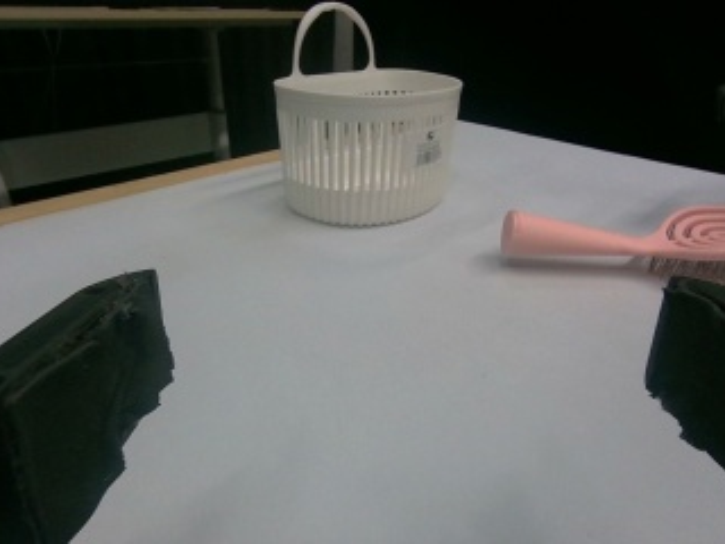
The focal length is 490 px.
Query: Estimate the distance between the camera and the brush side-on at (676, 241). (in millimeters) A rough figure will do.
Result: About 324 mm
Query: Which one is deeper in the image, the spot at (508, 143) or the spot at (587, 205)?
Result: The spot at (508, 143)
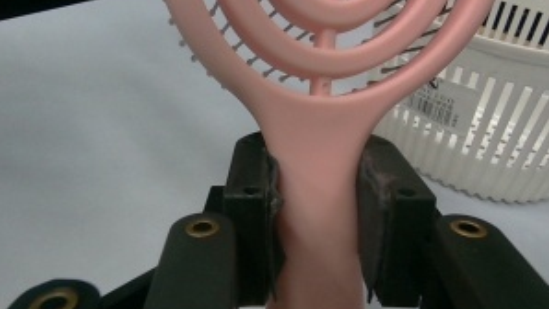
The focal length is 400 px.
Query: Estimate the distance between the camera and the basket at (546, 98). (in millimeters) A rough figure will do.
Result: About 186 mm
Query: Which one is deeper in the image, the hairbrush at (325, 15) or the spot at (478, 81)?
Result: The spot at (478, 81)
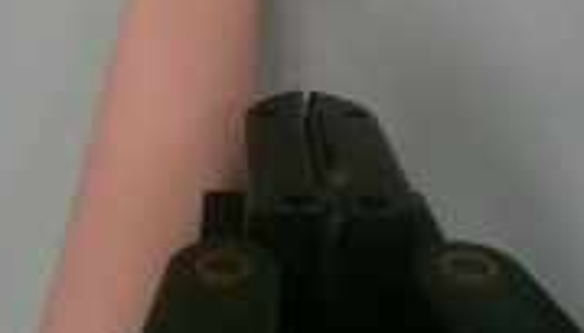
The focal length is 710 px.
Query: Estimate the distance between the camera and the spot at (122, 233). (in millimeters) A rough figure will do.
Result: About 85 mm
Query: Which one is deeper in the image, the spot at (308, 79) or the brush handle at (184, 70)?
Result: The spot at (308, 79)
